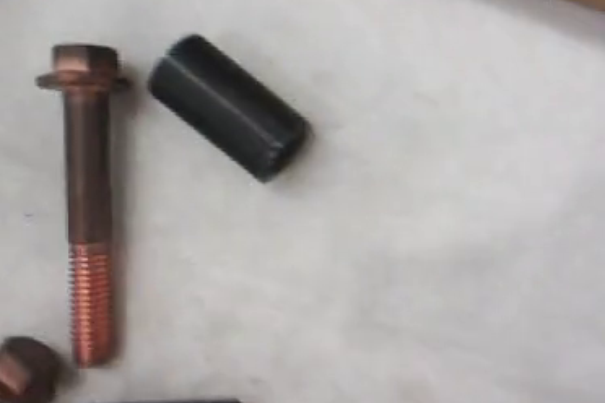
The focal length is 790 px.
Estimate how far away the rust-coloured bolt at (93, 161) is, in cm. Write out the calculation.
True size ≈ 6.4 cm
Edge pixels: (78, 46), (115, 330)
Size in the image = √((115 − 78)² + (330 − 46)²) = 286 px
Depth = focal length × true size ÷ size in the image = 790 × 6.4 ÷ 286 = 17.7 cm
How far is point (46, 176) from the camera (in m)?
0.183
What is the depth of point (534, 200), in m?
0.183
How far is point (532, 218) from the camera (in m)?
0.183
